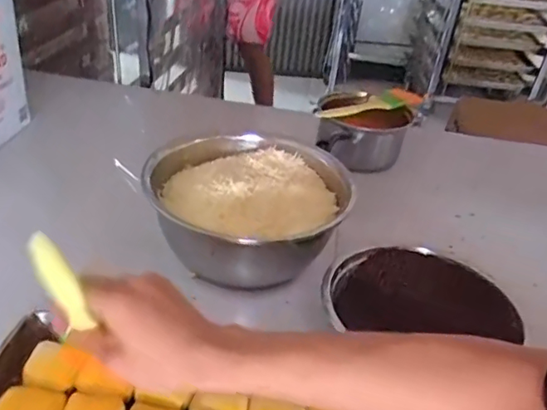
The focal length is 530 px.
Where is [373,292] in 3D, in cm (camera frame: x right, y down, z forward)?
(12.0, 10.6, 65.0)

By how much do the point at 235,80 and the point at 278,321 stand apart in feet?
7.309

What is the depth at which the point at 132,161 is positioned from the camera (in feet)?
3.940

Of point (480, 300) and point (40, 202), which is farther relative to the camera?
point (40, 202)

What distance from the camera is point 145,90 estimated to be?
1105 mm

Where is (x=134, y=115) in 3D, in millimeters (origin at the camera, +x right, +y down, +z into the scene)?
(-304, -194, 1146)

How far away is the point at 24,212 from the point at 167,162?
0.969 feet

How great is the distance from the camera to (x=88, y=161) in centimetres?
120.0

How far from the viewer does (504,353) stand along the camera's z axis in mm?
374

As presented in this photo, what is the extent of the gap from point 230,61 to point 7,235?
6.831ft

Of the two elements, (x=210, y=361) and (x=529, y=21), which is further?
(x=529, y=21)

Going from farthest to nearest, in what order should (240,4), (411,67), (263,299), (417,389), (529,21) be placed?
1. (411,67)
2. (529,21)
3. (240,4)
4. (263,299)
5. (417,389)

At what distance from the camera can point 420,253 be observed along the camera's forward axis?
66.6 cm

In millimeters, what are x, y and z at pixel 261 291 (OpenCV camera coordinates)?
(-15, 100, 616)

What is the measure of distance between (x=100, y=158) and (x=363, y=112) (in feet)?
2.061

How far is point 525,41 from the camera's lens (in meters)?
2.378

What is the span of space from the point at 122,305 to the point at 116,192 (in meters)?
0.908

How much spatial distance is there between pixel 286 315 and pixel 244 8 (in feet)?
4.472

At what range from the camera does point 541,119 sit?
4.614ft

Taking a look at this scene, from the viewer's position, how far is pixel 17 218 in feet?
2.719

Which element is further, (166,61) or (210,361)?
(166,61)

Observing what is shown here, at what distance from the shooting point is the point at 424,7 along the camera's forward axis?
7.428 feet

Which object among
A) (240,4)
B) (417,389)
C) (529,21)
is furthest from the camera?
(529,21)
